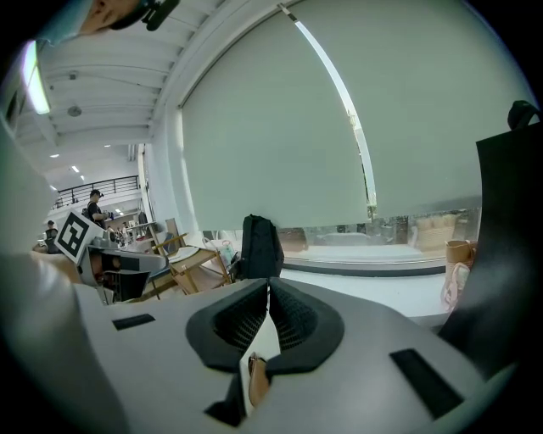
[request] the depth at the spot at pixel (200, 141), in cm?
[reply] About 110.3 cm.
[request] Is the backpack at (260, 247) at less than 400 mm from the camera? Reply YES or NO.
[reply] NO.
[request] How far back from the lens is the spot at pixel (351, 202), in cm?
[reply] It's about 58.2 cm away.
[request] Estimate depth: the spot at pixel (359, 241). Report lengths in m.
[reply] I'd estimate 1.005 m.
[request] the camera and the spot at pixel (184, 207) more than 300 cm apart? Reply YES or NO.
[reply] NO.
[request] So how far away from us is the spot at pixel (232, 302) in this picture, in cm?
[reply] That's 6.4 cm.
